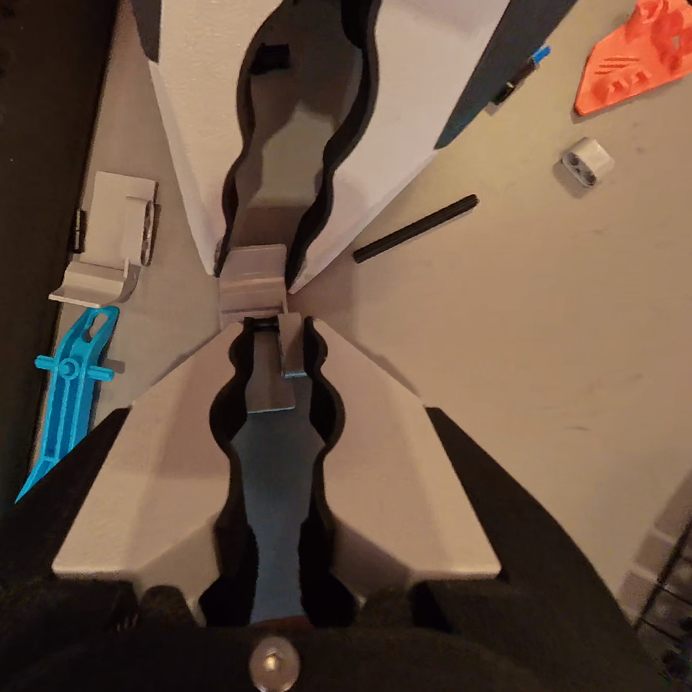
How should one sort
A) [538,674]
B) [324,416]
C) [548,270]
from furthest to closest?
[548,270], [324,416], [538,674]

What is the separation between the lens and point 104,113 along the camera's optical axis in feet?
0.530

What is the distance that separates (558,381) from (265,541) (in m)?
0.117

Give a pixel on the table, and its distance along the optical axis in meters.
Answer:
(546, 324), 0.165 meters

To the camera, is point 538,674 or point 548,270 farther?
point 548,270

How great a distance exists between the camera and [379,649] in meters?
0.050

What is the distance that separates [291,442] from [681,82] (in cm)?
18.6

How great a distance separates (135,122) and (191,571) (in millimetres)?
168

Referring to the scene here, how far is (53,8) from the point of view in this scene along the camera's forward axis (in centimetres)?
14.5

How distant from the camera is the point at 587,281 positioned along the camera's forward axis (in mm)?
168

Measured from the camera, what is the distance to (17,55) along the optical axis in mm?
141

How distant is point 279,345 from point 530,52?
99 mm

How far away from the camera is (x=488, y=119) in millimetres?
172

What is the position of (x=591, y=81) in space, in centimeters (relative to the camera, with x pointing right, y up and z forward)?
(8.2, 9.2, 17.2)

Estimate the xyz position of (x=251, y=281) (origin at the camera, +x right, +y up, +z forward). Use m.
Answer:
(-0.033, 0.021, 0.144)

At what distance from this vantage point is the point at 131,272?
0.491ft

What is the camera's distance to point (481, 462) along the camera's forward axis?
8.5cm
